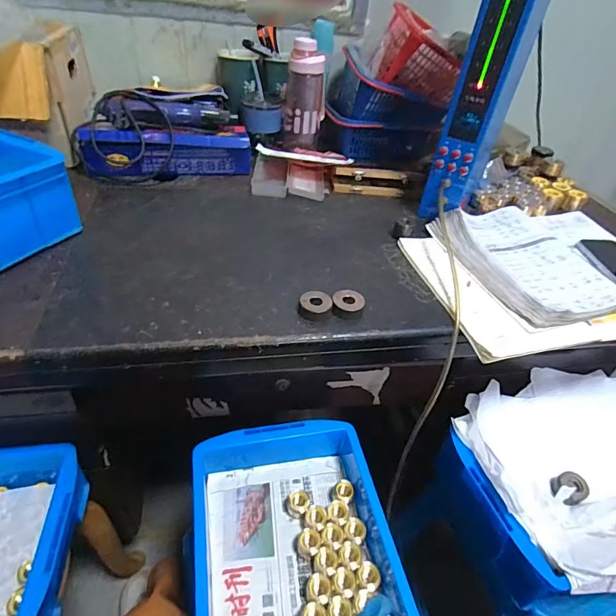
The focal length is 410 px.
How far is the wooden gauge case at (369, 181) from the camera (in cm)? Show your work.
Edge pixels: (330, 179), (406, 185)
Actual size ~ 14.5 cm
Apparent size = sqrt((406 - 330)**2 + (185 - 179)**2) = 76 px
Distance from the camera = focal length * actual size / apparent size = 410 * 14.5 / 76 = 78.2 cm
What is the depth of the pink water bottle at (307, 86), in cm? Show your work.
Edge pixels: (309, 36), (299, 148)
Actual size ~ 22.5 cm
Apparent size = sqrt((309 - 299)**2 + (148 - 36)**2) = 112 px
Distance from the camera = focal length * actual size / apparent size = 410 * 22.5 / 112 = 82.4 cm
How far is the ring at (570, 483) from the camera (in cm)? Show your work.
Edge pixels: (550, 488), (589, 488)
Actual size ~ 5.8 cm
Apparent size = 589 - 550 = 39 px
Distance from the camera = focal length * actual size / apparent size = 410 * 5.8 / 39 = 61.0 cm
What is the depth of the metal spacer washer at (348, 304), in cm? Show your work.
Edge pixels: (332, 302), (365, 302)
Actual size ~ 4.2 cm
Apparent size = 365 - 332 = 33 px
Distance from the camera = focal length * actual size / apparent size = 410 * 4.2 / 33 = 52.2 cm
